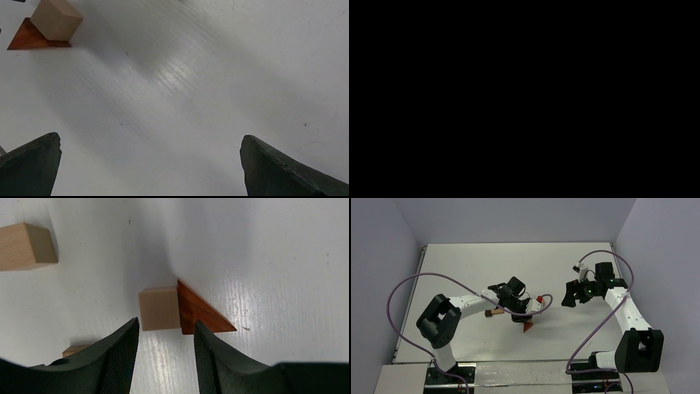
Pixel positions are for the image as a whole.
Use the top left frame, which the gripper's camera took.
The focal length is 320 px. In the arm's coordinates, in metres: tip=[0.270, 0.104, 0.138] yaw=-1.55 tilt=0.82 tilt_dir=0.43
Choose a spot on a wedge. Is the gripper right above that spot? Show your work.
Wedge: at (30, 38)
Going straight down, the gripper lands at: (216, 104)
Error right in the picture ≈ -0.178 m
Error up in the picture ≈ 0.057 m
Picture right, in the arm's axes = (cos(yaw), sin(yaw)) = (cos(-1.55), sin(-1.55)) = (0.021, -1.000)
Picture up, in the arm's axes = (-sin(yaw), cos(yaw)) = (1.000, 0.021)
Move = error right * picture right + error up * picture up = -0.178 * (0.021, -1.000) + 0.057 * (1.000, 0.021) = (0.053, 0.179) m
Goal = tip + move = (0.270, 0.104) + (0.053, 0.179) = (0.323, 0.283) m
Distance to move = sqrt(0.053^2 + 0.179^2) = 0.187 m
Lined up (within 0.02 m)? 0.187 >= 0.02, so no
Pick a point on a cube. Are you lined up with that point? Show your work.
Cube: at (56, 17)
Going straight down, the gripper lands at: (216, 104)
Error right in the picture ≈ -0.139 m
Error up in the picture ≈ 0.074 m
Picture right, in the arm's axes = (cos(yaw), sin(yaw)) = (cos(-1.55), sin(-1.55)) = (0.021, -1.000)
Picture up, in the arm's axes = (-sin(yaw), cos(yaw)) = (1.000, 0.021)
Move = error right * picture right + error up * picture up = -0.139 * (0.021, -1.000) + 0.074 * (1.000, 0.021) = (0.071, 0.141) m
Goal = tip + move = (0.270, 0.104) + (0.071, 0.141) = (0.341, 0.245) m
Distance to move = sqrt(0.071^2 + 0.141^2) = 0.158 m
Lined up (within 0.02 m)? 0.158 >= 0.02, so no
